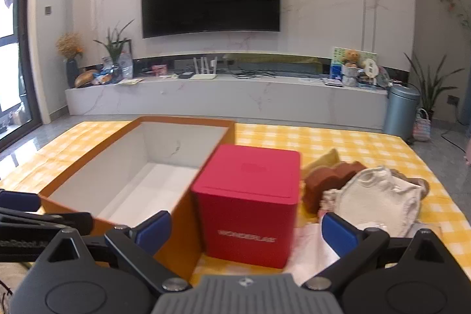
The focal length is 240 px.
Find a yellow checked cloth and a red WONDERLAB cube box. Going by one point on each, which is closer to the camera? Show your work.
Yellow checked cloth: pixel (365, 145), depth ≈ 57.2 cm
Red WONDERLAB cube box: pixel (251, 197), depth ≈ 23.9 cm
Comparison: 23.9 < 57.2
Closer to the camera: red WONDERLAB cube box
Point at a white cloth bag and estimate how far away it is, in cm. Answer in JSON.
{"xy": [378, 199], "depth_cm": 32.3}
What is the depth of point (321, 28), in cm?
159.8
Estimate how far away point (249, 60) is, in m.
1.830
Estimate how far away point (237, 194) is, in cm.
24.3
